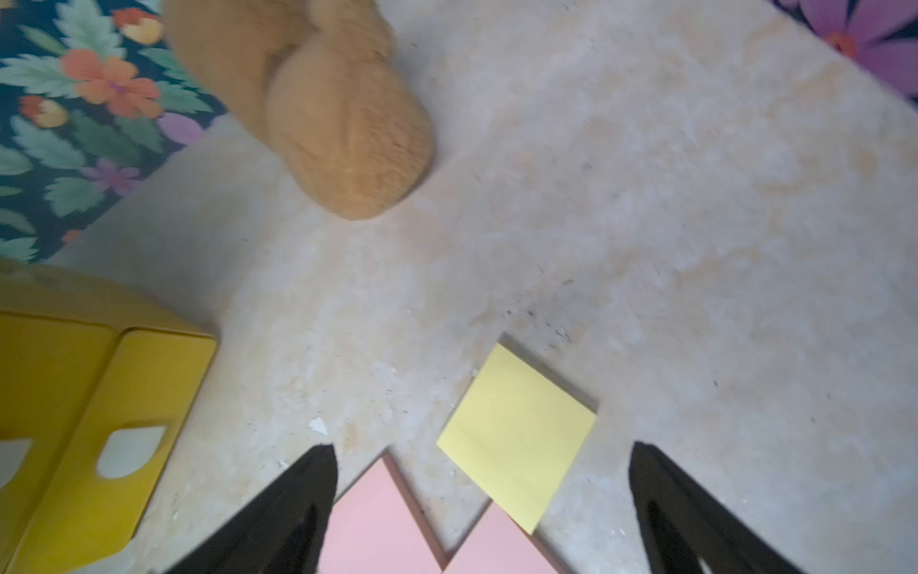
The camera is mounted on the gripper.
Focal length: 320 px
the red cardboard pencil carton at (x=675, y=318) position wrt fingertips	not found
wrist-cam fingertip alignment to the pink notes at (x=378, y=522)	left: 6.9 cm, down: 15.7 cm
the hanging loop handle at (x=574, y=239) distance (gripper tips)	no hanging loop handle in view
